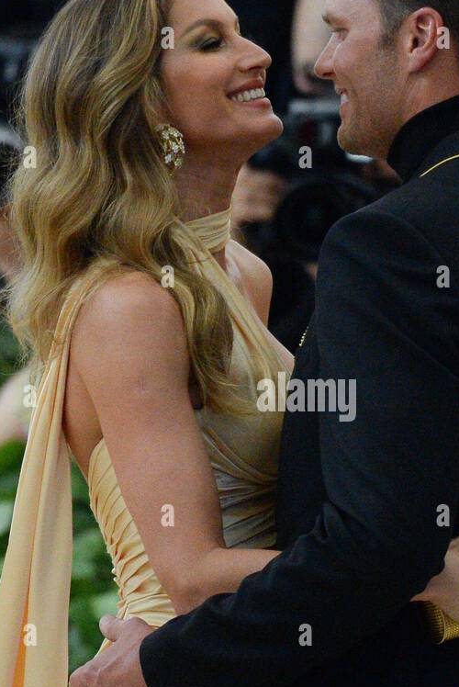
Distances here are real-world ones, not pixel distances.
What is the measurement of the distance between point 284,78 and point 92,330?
351 cm

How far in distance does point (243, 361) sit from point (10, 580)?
14.9 inches

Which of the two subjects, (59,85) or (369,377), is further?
(59,85)

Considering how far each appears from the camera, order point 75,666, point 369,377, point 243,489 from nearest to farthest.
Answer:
point 369,377 → point 243,489 → point 75,666

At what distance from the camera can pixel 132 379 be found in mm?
3650

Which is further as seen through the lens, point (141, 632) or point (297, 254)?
point (297, 254)

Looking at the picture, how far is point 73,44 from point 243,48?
24 cm

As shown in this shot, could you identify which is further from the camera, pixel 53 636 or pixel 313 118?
pixel 313 118

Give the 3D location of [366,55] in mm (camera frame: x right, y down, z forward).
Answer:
(149, -313, 3616)

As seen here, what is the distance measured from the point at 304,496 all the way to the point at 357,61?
0.51 m

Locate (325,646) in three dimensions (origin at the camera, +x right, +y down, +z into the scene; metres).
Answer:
(0.09, 0.30, 3.25)

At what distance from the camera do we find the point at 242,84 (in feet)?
13.4

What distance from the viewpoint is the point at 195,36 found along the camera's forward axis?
4.05m

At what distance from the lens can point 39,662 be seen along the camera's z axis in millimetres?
3921

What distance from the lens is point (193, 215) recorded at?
4.14 meters

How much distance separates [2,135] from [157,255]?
3.97 m

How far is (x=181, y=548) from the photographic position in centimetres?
360

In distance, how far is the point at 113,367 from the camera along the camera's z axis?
12.0 feet

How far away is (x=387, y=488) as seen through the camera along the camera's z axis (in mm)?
3143

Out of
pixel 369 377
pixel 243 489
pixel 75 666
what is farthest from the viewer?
pixel 75 666

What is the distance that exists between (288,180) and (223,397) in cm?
327

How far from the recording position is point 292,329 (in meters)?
6.72

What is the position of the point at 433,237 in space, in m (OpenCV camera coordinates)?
(0.20, -0.11, 3.30)
